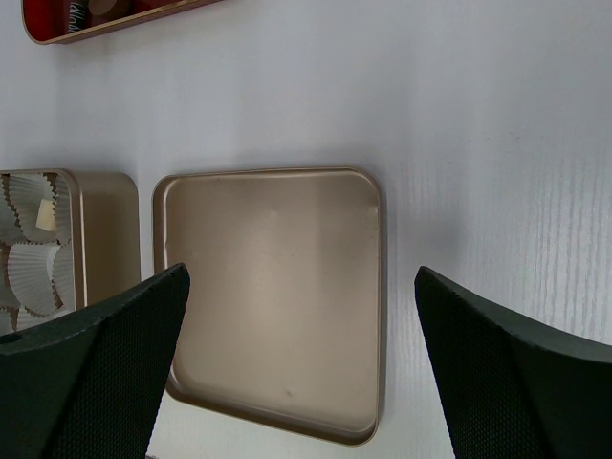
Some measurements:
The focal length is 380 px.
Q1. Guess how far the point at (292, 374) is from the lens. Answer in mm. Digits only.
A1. 275

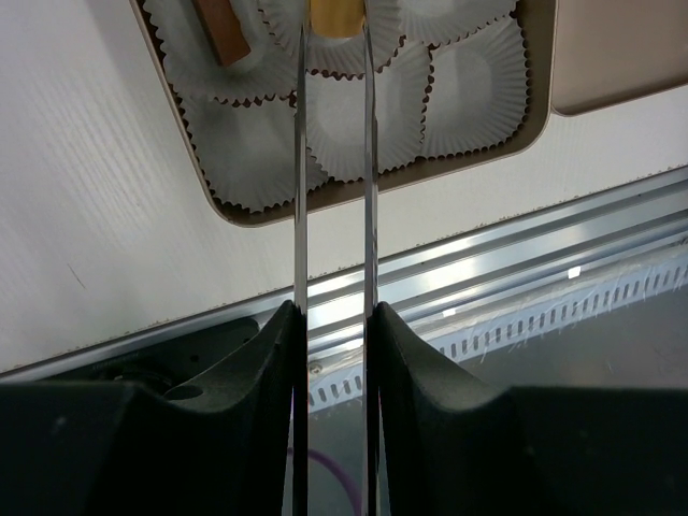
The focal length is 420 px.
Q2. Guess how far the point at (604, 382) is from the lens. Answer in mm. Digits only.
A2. 456

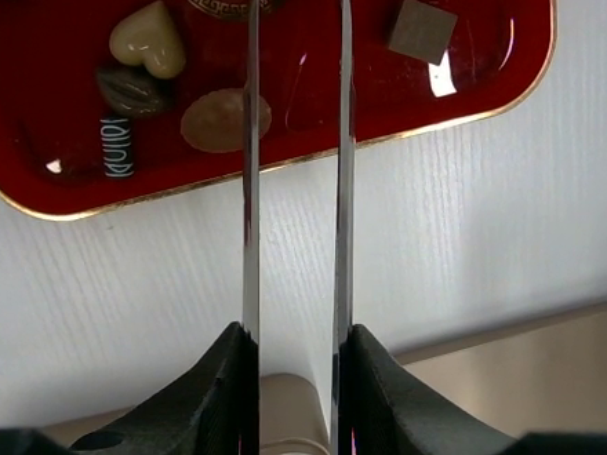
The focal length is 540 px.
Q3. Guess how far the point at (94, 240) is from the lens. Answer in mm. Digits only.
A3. 254

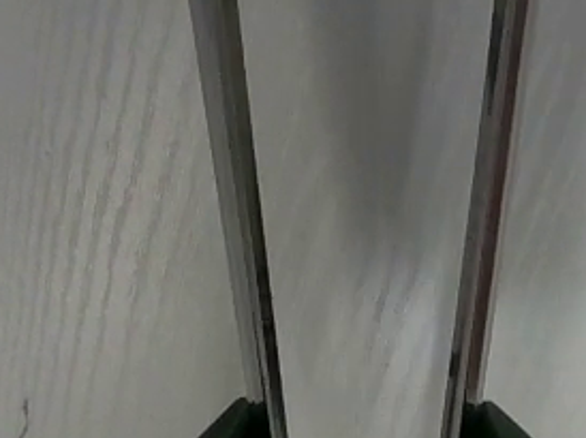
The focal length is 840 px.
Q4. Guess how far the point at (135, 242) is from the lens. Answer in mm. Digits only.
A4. 170

